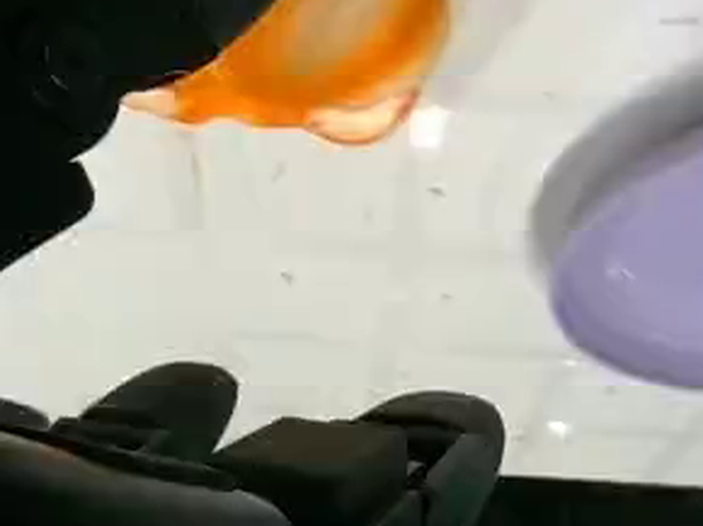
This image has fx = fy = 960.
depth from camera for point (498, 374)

47.1cm

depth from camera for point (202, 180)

35.0cm

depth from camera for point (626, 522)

76.5cm

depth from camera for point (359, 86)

27.9cm

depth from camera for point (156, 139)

33.1cm

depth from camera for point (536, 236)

37.1cm

